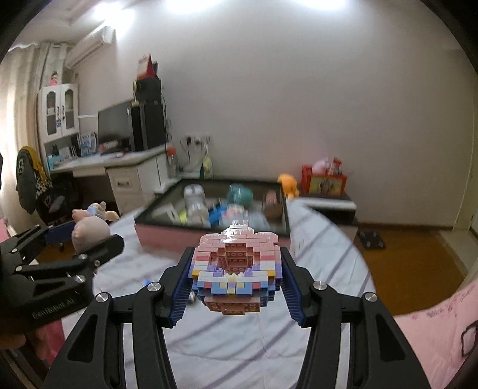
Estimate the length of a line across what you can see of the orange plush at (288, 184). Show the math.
True span ≈ 18.4 cm
Endpoints: (283, 173), (294, 197)
Apparent span = √((294 − 283)² + (197 − 173)²) = 26 px
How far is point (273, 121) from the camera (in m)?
1.299
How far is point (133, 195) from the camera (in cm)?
116.0
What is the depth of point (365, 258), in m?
1.159
